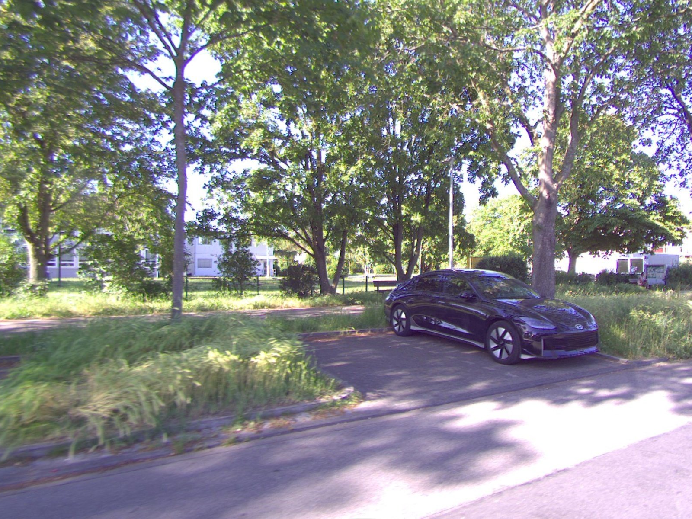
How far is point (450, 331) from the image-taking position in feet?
26.9

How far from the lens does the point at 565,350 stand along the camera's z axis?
6.54 m

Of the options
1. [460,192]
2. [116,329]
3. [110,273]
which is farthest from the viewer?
[460,192]

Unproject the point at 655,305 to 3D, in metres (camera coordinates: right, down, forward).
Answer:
(6.46, 0.92, 8.58)

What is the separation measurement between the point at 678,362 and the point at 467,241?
12931 mm

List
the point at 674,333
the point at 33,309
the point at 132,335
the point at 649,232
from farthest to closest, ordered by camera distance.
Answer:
the point at 649,232 → the point at 33,309 → the point at 674,333 → the point at 132,335

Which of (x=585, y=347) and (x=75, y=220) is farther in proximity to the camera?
(x=75, y=220)

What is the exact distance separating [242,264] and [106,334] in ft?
33.8

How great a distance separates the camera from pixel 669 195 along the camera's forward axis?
2670 centimetres

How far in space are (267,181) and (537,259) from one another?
9071mm

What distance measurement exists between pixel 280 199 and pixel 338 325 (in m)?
6.81

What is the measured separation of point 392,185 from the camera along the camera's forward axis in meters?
19.9

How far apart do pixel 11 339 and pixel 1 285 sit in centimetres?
804

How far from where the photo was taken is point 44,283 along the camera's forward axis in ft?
43.6

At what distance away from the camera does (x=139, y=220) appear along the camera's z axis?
146ft

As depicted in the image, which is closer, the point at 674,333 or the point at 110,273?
the point at 674,333

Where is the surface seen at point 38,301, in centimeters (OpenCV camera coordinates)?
(-846, 111, 1217)

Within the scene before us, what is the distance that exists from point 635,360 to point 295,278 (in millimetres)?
12451

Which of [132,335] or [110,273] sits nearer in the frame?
[132,335]

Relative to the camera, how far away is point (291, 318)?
9519 millimetres

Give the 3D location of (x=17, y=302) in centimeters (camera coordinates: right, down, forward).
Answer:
(-912, 114, 1229)

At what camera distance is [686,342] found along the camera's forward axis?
299 inches

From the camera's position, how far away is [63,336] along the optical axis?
568 centimetres
